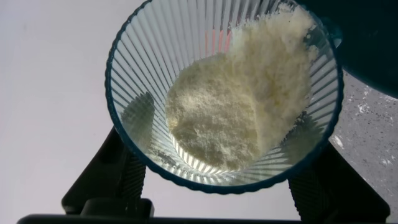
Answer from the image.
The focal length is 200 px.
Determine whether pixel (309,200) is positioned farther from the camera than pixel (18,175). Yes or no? no
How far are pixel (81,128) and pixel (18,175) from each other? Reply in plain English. It comes to 0.174 metres.
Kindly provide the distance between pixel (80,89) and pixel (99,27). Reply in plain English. Roughly 0.128 metres.
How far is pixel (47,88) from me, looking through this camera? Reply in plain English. Around 0.395 metres.
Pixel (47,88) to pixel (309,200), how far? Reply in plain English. Best guess: 0.469 metres.
